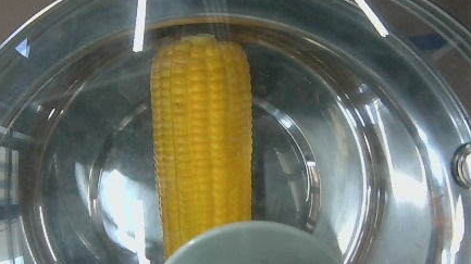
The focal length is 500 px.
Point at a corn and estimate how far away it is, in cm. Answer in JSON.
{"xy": [199, 77], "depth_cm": 23.3}
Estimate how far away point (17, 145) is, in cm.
21.8
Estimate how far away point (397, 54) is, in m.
0.209
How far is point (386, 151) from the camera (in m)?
0.254
